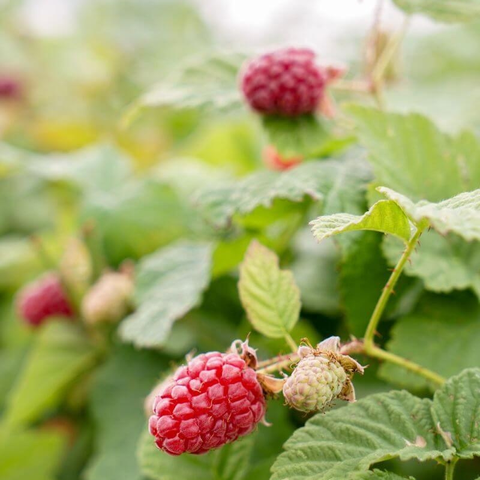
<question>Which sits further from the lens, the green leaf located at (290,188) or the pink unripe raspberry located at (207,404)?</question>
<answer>The green leaf is further away.</answer>
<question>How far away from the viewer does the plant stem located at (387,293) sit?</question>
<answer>The camera is 23.6 cm from the plant stem located at (387,293).</answer>
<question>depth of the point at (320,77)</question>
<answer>Roughly 30.8 cm from the viewpoint.</answer>
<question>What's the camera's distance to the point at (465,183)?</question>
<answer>The point at (465,183) sits about 28.5 cm away.</answer>
